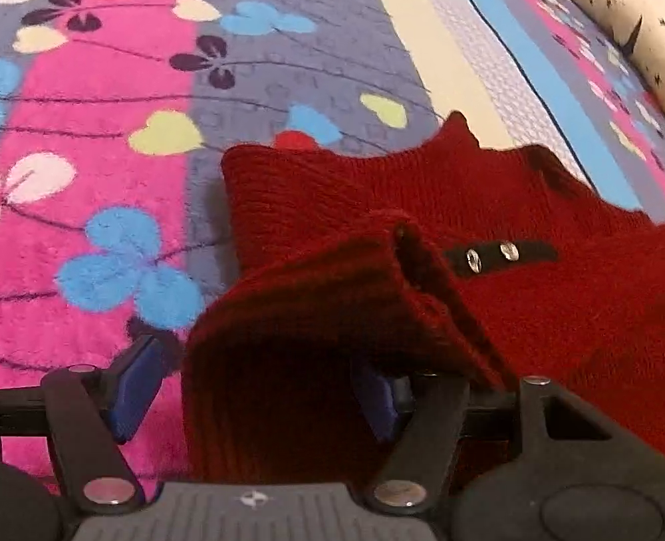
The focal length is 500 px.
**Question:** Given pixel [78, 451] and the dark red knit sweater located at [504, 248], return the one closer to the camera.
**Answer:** pixel [78, 451]

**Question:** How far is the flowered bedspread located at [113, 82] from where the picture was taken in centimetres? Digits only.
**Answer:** 27.5

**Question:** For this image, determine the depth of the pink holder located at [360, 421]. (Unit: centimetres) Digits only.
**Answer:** not in frame

